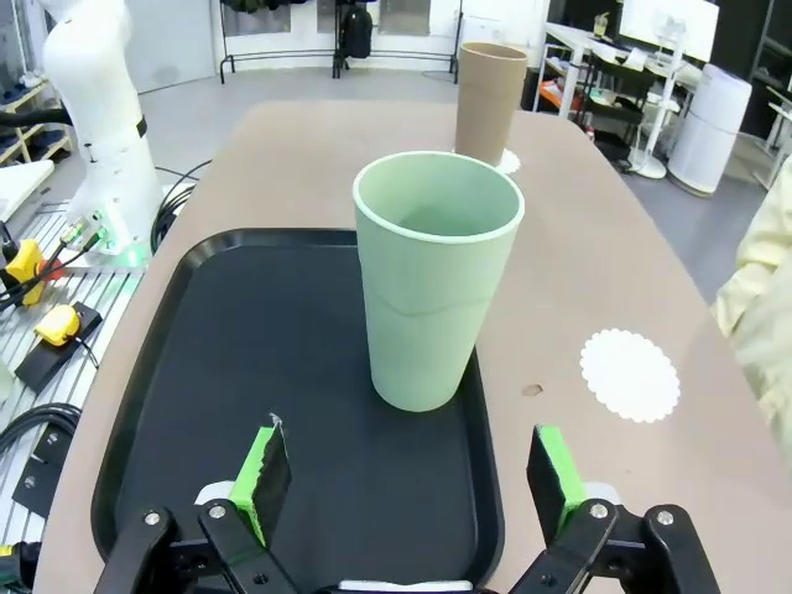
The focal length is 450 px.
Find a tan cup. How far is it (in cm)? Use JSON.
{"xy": [488, 100], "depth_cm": 49.8}
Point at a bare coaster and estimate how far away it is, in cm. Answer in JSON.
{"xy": [631, 374], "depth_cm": 34.6}
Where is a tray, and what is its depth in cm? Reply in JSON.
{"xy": [186, 371], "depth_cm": 32.1}
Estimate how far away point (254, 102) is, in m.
2.985
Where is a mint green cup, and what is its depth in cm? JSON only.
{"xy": [436, 280], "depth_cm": 20.8}
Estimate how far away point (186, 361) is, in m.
0.327
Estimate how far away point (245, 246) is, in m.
0.429
